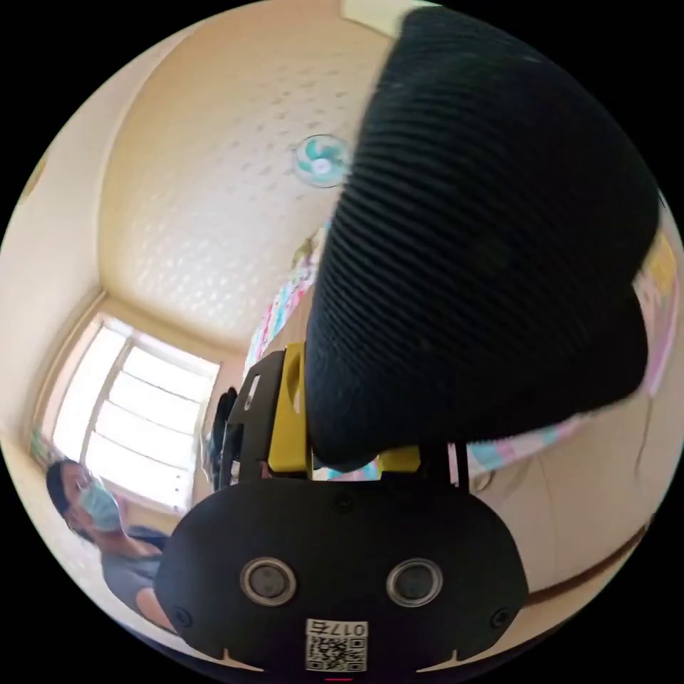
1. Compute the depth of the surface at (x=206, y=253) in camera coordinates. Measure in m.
Around 1.49 m.
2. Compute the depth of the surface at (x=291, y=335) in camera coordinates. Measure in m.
Around 0.79 m.
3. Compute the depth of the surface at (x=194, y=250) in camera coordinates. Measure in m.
Around 1.44 m.
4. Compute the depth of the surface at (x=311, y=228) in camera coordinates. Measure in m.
Around 1.42 m.
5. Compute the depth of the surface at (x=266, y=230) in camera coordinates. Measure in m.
Around 1.40 m.
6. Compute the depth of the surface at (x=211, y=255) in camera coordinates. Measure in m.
Around 1.51 m.
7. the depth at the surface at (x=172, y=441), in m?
Around 1.59 m.
